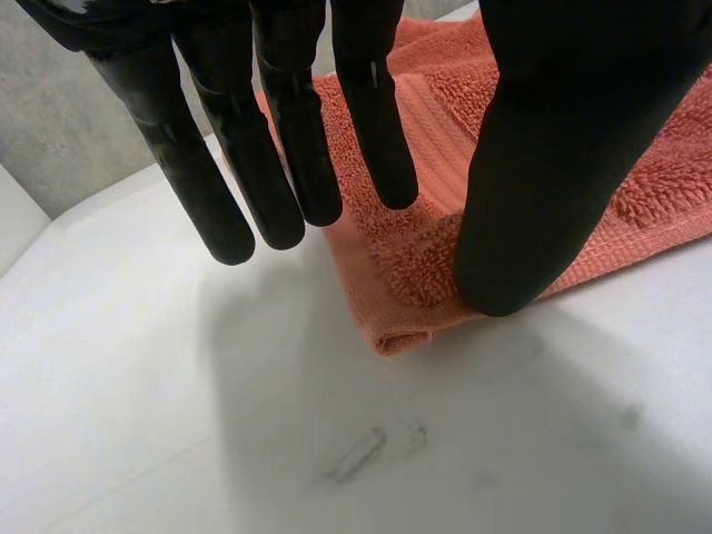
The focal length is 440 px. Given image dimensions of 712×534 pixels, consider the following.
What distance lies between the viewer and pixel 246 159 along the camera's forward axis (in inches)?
5.00

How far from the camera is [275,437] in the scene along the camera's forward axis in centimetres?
11.2

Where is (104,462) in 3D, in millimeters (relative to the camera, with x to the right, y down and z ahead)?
(-76, 58, 131)

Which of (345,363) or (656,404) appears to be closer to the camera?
(656,404)

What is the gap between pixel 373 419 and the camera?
0.104 metres

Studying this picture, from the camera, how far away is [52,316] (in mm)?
253

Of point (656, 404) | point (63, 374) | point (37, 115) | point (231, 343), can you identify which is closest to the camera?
point (656, 404)

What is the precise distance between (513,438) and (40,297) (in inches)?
12.60

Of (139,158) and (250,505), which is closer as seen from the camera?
(250,505)

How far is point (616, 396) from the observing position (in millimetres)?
87

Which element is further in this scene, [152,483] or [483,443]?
[152,483]

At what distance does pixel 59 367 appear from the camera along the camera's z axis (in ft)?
0.635

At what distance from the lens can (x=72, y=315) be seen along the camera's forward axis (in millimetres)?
239

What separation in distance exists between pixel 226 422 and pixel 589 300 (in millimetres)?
103

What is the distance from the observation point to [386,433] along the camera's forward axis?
100mm

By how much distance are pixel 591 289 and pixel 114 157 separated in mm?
612

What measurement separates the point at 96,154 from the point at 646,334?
635 mm

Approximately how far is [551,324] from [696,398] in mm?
32

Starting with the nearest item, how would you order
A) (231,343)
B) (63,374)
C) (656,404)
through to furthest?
1. (656,404)
2. (231,343)
3. (63,374)

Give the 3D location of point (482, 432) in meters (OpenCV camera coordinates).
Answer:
(0.026, 0.034, 0.091)

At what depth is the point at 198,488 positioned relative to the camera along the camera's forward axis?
0.108 metres

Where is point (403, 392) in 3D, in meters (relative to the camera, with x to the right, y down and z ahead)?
(0.011, 0.030, 0.108)

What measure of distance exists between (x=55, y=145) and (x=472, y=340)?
2.028 ft
